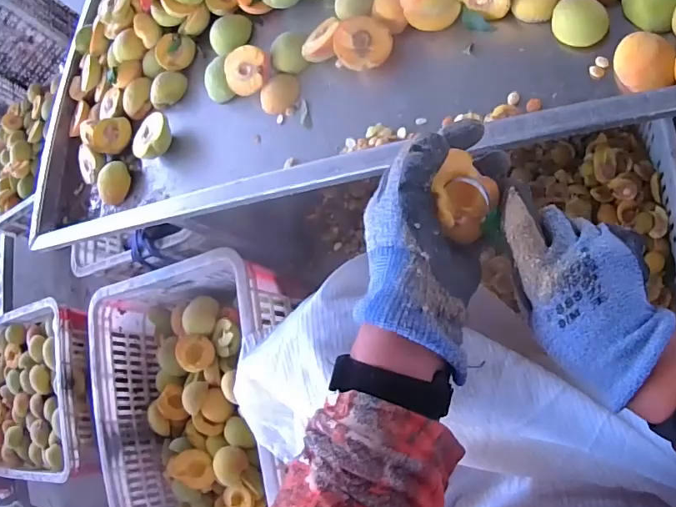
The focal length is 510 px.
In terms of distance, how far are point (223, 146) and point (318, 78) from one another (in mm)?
152

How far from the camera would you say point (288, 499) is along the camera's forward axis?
278 mm

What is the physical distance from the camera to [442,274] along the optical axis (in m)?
0.289

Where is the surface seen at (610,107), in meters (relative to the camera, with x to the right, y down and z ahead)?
(0.222, -0.118, 0.365)

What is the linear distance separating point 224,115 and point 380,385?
473 mm

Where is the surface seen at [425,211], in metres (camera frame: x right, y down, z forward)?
(0.050, -0.024, 0.290)

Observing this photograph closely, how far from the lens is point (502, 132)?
15.95 inches

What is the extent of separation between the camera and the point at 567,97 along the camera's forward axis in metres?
0.436

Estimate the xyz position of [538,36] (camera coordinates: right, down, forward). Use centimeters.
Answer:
(20.3, -22.3, 46.2)

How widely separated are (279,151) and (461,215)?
0.313 m

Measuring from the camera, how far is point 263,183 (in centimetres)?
52.2

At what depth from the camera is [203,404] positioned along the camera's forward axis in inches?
30.85

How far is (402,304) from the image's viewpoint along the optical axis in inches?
10.91

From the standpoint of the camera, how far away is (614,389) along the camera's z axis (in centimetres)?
25.4

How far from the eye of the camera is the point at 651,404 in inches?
9.70

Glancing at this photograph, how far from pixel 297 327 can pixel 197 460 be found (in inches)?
17.64
